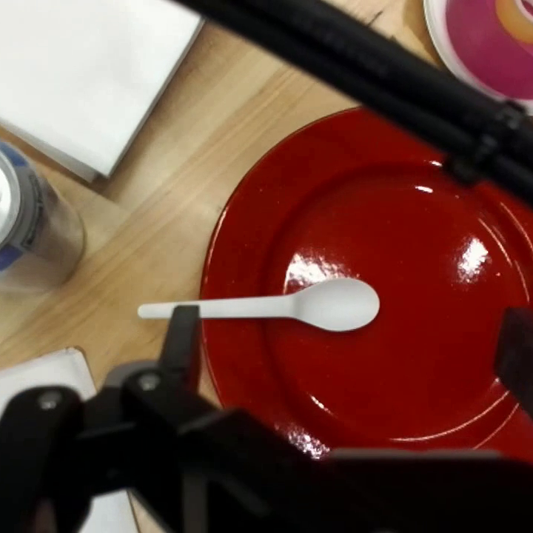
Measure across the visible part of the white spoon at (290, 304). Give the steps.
Actual size ~ 14.9 cm
Endpoints: (142, 304), (379, 304)
Size in the image = 379 - 142 = 237 px
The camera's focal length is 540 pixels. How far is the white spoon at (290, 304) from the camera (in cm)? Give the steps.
Distance from the camera = focal length * actual size / size in the image = 540 * 14.9 / 237 = 33.9 cm
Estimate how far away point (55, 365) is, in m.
0.325
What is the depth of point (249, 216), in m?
0.330
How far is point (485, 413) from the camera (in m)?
0.350
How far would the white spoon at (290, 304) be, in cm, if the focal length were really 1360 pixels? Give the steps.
Distance from the camera = focal length * actual size / size in the image = 1360 * 14.9 / 237 = 85.5 cm
